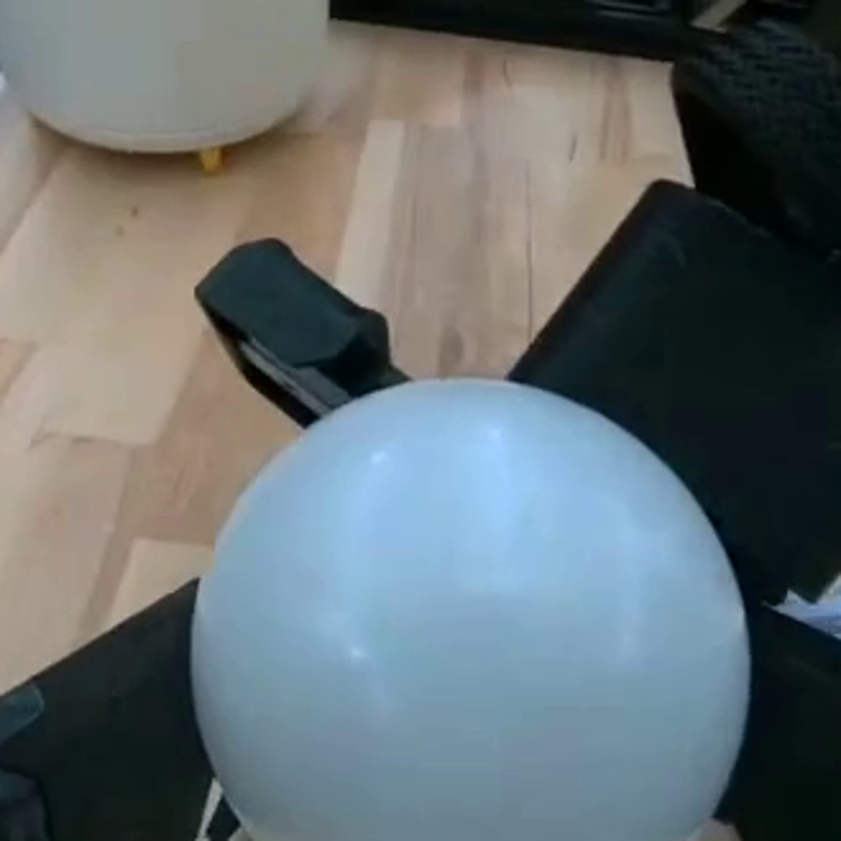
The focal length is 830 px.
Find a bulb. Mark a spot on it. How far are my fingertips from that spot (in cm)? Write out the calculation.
Where the fingertips would meet: at (467, 607), depth ≈ 10.9 cm
Bulb: at (471, 635), depth ≈ 7.1 cm
Ahead = object depth - fingertip depth = 7.1 - 10.9 = -3.8 cm
Right of the fingertips ≈ -0.3 cm
Down from the fingertips ≈ -0.4 cm
Straight-line distance = √(ahead² + right² + down²) = √((-3.8)² + (-0.3)² + (-0.4)²) = 3.8 cm
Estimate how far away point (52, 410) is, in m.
0.286
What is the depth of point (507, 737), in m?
0.070
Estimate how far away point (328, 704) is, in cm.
7.2
